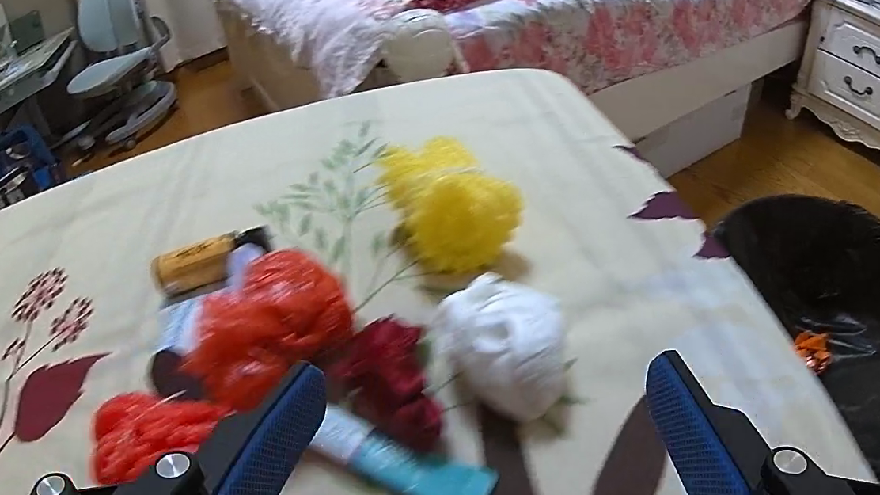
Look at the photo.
Which side of the image would the brown bottle seen at column 202, row 264 move toward on its way to the teal tube seen at column 415, row 470, the left or the right?
right
Which way does the white crumpled bag seen at column 506, row 343 need to move relative to the camera to reach the white nightstand seen at column 866, row 70, farther or closer?
farther
Keeping the desk chair seen at column 115, row 70 where it is, which way must the white crumpled bag seen at column 506, row 343 be moved to reach it, right or left?
left
Relative to the photo, should the desk chair seen at column 115, row 70 be pushed down or up so it arrives at the teal tube seen at column 415, row 470?
down
In terms of width, is the white crumpled bag seen at column 506, row 343 larger than 6 cm? Return a boolean.
false
